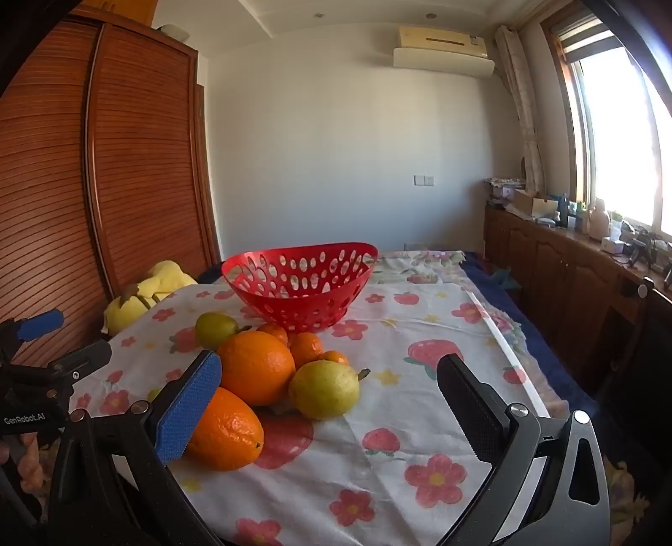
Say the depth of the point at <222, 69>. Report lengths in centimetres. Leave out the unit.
176.9
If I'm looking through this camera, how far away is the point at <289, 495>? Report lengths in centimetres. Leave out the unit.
15.3
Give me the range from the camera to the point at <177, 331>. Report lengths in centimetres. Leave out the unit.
39.6
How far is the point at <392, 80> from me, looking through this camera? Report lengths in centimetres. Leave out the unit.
171.6
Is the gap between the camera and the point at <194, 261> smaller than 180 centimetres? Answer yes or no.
yes
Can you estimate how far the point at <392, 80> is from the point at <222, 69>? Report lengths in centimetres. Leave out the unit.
161.7
